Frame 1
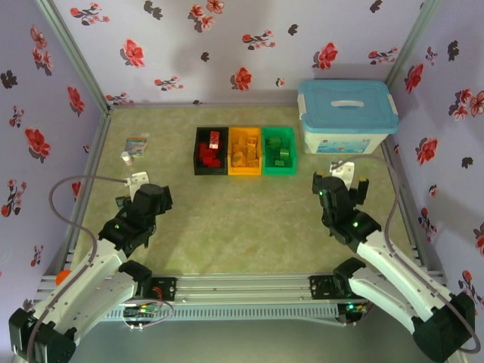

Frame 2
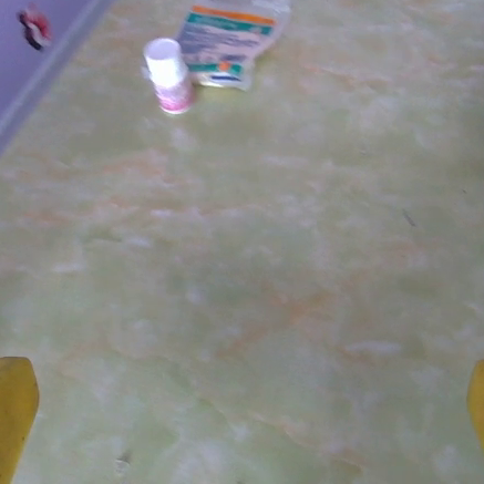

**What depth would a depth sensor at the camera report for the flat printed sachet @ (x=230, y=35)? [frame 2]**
~38.0 cm.

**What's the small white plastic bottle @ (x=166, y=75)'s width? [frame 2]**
~2.8 cm.

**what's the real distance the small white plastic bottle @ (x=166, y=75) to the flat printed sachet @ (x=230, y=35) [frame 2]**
~9.7 cm.

